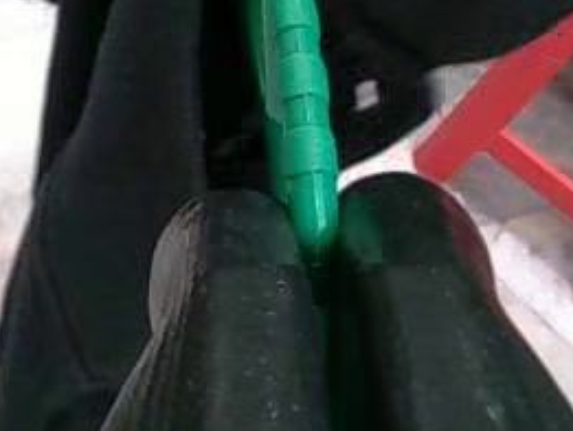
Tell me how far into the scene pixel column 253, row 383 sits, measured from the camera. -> 6.2 cm
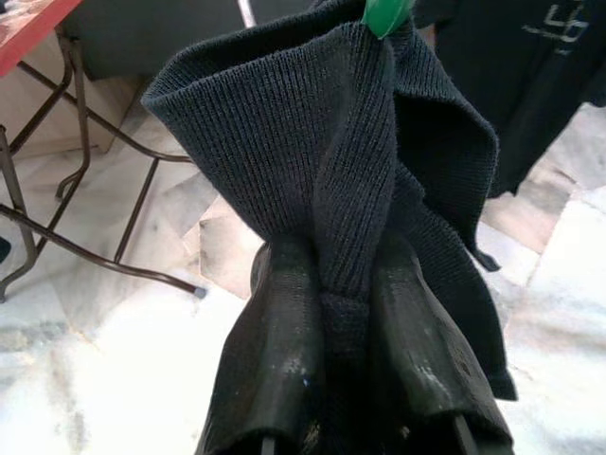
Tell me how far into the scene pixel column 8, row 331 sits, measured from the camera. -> 99.0 cm
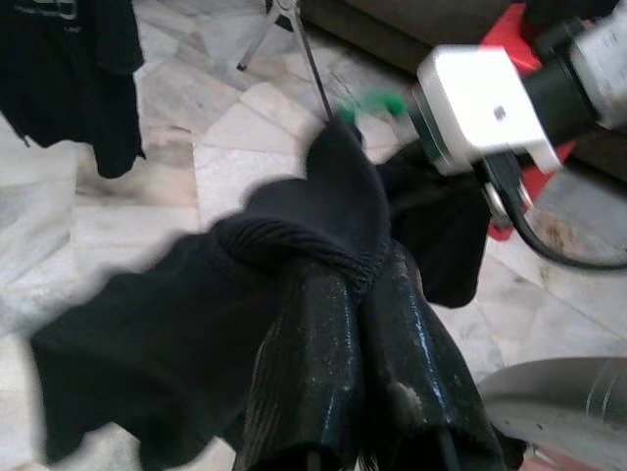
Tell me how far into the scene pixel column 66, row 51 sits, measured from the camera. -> 68.2 cm
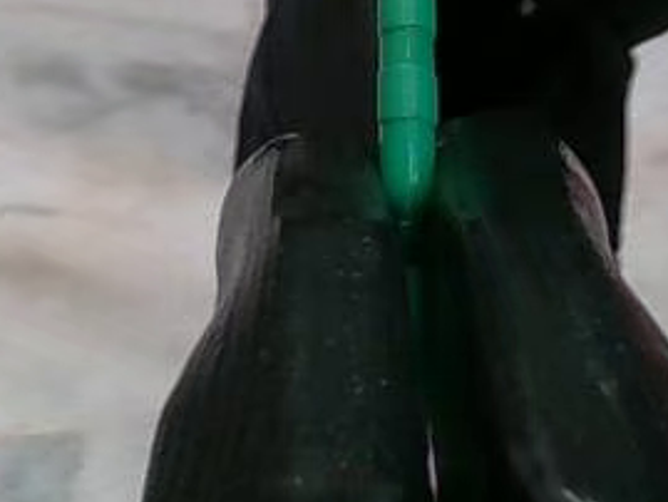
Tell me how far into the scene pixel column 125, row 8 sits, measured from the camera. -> 99.7 cm
